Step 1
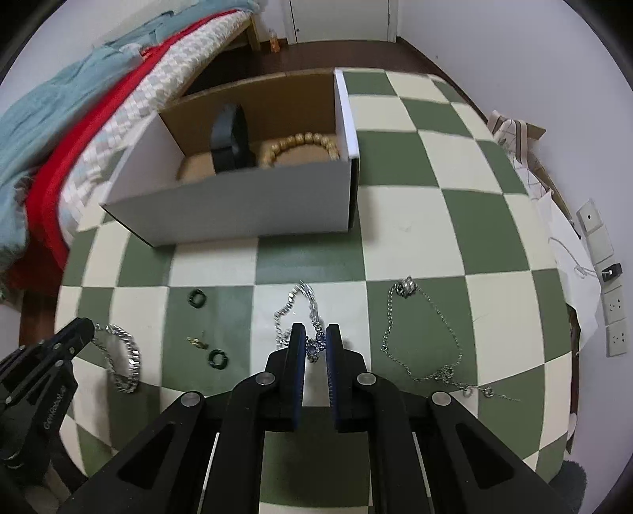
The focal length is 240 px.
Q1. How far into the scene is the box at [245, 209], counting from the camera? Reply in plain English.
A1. 5.7 inches.

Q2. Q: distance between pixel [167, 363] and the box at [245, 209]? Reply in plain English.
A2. Close to 5.0 inches.

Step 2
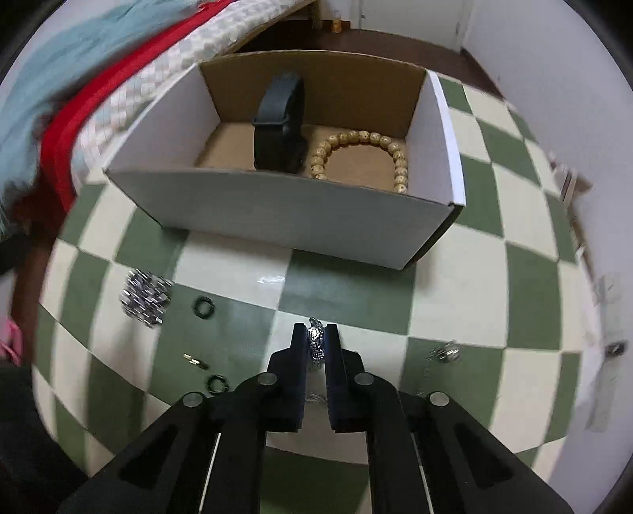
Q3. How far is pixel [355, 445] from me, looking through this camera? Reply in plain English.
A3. Looks like 4.2 inches.

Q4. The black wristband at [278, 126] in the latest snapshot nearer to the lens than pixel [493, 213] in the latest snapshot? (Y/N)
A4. Y

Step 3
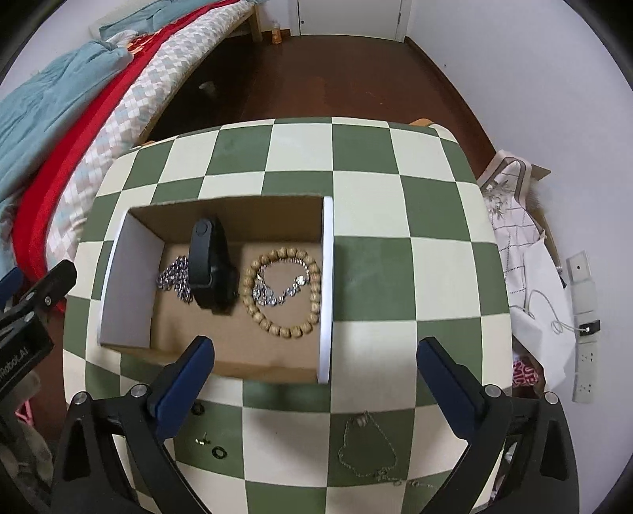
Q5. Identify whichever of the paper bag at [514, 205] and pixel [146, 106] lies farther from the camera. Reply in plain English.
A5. The paper bag at [514, 205] is further.

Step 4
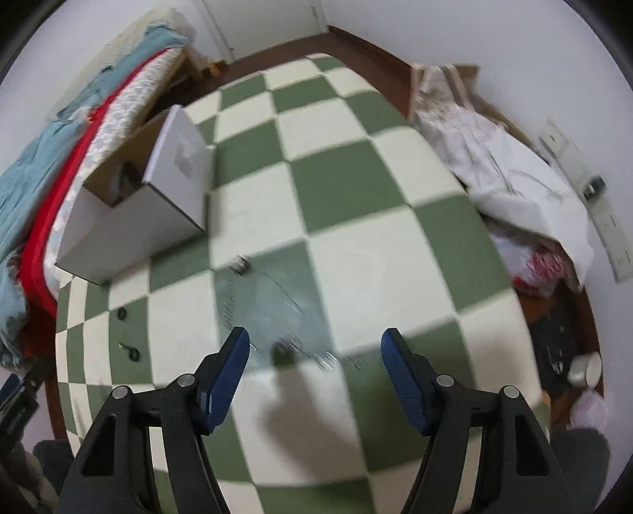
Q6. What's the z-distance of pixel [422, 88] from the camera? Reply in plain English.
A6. 17.6 inches, roughly.

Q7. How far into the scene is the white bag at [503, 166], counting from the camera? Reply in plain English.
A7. Looks like 15.6 inches.

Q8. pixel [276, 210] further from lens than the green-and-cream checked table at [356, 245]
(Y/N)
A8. Y

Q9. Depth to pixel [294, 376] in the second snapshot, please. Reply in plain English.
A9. I'd estimate 3.2 inches.

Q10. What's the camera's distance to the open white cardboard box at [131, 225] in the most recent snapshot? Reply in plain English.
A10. The camera is 5.9 inches from the open white cardboard box at [131, 225] in the most recent snapshot.

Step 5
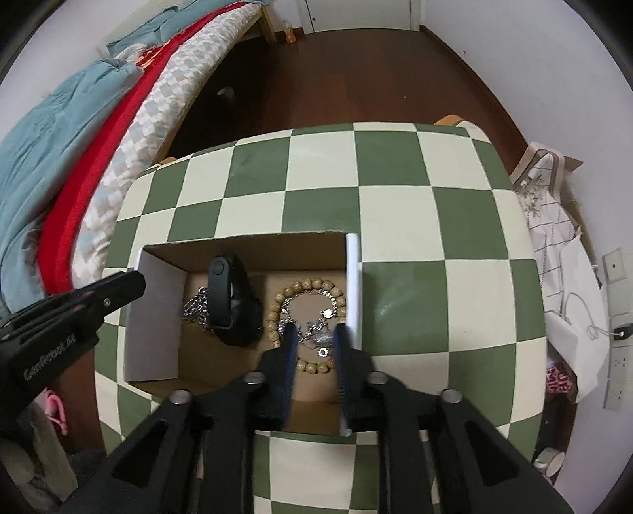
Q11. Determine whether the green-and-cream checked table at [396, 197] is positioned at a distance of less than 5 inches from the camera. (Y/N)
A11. N

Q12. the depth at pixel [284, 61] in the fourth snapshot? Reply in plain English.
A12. Estimated at 47.7 inches.

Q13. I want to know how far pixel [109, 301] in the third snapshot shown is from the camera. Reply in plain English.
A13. I'd estimate 5.6 inches.

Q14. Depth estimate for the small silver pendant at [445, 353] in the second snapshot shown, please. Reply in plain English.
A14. I'd estimate 4.8 inches.

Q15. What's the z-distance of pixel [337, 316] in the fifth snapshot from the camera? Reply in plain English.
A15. Estimated at 7.7 inches.

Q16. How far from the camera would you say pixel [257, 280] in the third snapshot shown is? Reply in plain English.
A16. Roughly 8.4 inches.

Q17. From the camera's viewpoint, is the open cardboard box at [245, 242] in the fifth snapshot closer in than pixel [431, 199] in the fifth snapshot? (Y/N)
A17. Y

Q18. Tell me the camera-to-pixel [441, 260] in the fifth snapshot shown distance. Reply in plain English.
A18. 7.7 inches.

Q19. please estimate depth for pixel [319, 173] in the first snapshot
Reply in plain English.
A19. Somewhere near 4.6 inches.

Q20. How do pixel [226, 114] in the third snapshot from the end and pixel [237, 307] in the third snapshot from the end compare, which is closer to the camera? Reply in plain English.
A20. pixel [237, 307] in the third snapshot from the end

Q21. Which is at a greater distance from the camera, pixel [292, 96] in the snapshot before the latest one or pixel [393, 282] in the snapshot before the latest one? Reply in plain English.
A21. Farther: pixel [292, 96] in the snapshot before the latest one

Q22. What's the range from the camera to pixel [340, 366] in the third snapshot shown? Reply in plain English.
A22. Estimated at 7.5 inches.

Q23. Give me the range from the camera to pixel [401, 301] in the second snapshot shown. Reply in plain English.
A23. It's about 5.2 inches away.

